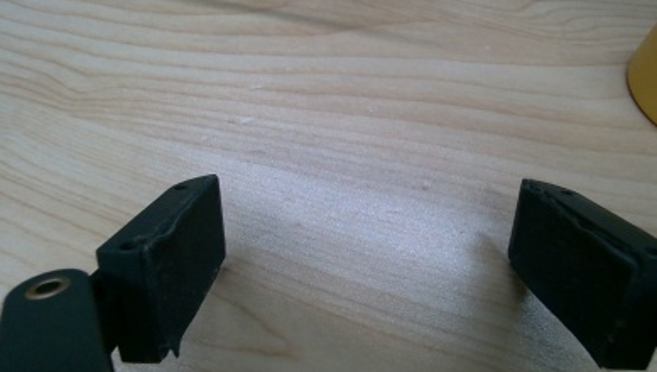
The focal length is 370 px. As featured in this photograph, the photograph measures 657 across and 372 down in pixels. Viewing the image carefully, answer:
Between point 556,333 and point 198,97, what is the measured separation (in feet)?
0.44

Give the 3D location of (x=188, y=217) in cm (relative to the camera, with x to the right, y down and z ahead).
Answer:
(-2.8, 0.6, 7.5)

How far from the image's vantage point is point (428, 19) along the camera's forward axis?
0.15 m

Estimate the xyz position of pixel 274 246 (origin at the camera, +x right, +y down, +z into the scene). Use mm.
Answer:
(-16, 17, 107)

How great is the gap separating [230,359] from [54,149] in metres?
0.10

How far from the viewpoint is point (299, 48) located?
0.475ft

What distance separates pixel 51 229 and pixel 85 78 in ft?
0.20

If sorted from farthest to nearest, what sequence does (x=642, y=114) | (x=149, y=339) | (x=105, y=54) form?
(x=105, y=54)
(x=642, y=114)
(x=149, y=339)

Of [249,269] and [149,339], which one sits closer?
[149,339]

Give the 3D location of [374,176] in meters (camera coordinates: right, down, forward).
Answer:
(0.015, -0.003, 0.117)

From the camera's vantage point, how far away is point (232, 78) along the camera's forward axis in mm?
139

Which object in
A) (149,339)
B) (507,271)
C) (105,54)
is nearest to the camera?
(149,339)

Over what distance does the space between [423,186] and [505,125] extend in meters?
0.04

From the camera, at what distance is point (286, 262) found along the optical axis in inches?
4.13

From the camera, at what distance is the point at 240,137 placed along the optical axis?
0.413ft

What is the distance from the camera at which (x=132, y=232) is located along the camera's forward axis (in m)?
0.07

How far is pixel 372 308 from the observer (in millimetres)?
98

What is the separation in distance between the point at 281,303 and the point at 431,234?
4.7cm

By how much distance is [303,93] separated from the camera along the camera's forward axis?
0.13 metres

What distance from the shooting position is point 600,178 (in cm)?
11.4

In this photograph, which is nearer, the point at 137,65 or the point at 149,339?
the point at 149,339

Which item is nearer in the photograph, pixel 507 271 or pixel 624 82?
pixel 507 271

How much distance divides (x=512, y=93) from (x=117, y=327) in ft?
0.45
